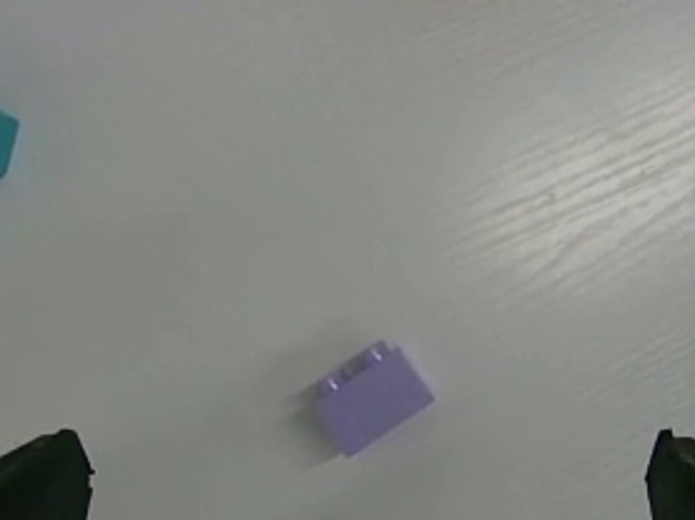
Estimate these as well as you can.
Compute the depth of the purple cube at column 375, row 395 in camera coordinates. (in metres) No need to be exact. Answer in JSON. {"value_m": 0.29}
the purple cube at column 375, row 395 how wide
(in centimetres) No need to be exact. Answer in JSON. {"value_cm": 3}
